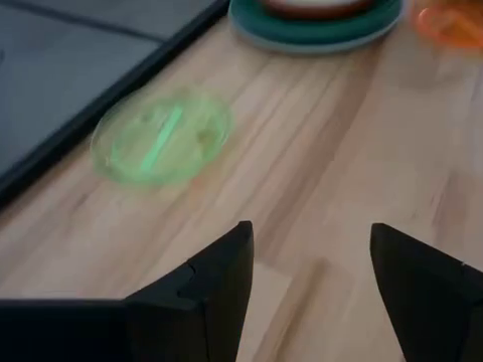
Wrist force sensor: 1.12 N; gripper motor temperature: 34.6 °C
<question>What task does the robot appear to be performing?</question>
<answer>The gripper appears to be open and positioned to handle nearby items, although it is not holding anything visible.</answer>
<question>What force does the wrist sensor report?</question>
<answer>1.12 N</answer>
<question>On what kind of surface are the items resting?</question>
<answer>They are resting on a light brown surface with a wood-grain pattern.</answer>
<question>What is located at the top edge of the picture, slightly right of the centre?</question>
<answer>It is a round, dark green dish-like object with something brown on top of it.</answer>
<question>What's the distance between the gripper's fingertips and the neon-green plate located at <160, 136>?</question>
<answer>30.4cm</answer>
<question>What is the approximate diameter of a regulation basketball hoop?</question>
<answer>About 46 centimetres (18 inches)</answer>
